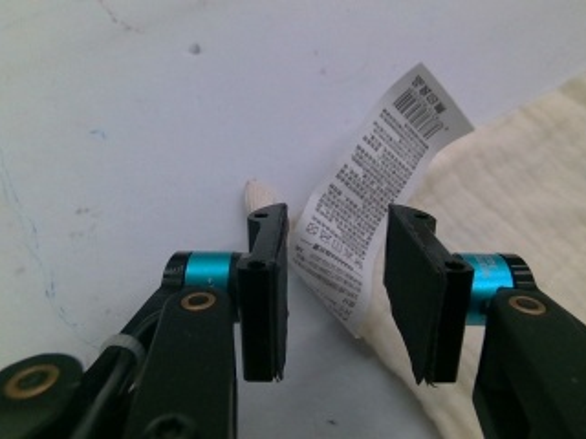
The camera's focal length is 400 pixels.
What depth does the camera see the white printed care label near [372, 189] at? 0.141 m.
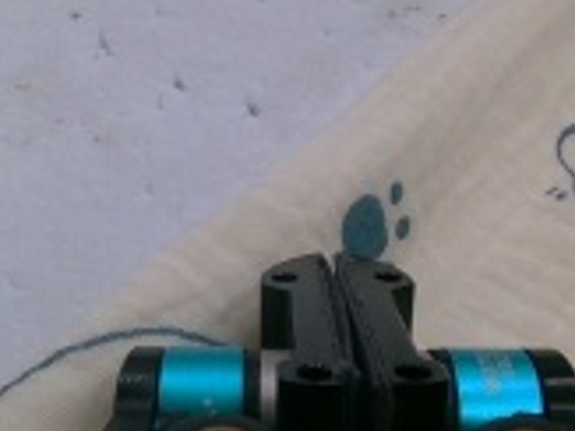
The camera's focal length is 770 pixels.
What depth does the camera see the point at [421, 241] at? 0.114 m.
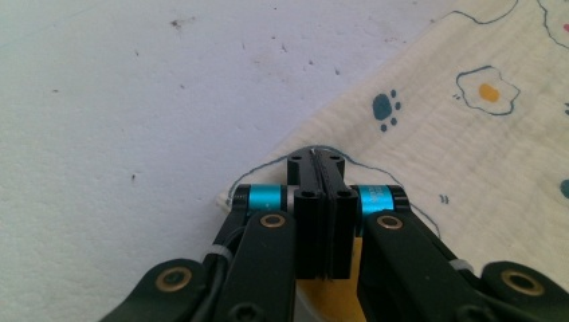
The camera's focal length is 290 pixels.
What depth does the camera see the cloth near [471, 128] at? 0.136 m.
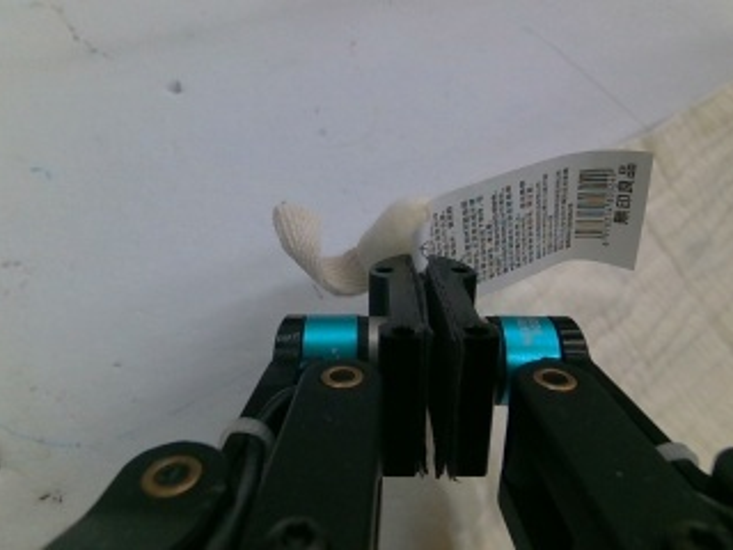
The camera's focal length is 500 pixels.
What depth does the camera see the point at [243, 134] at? 0.186 m.
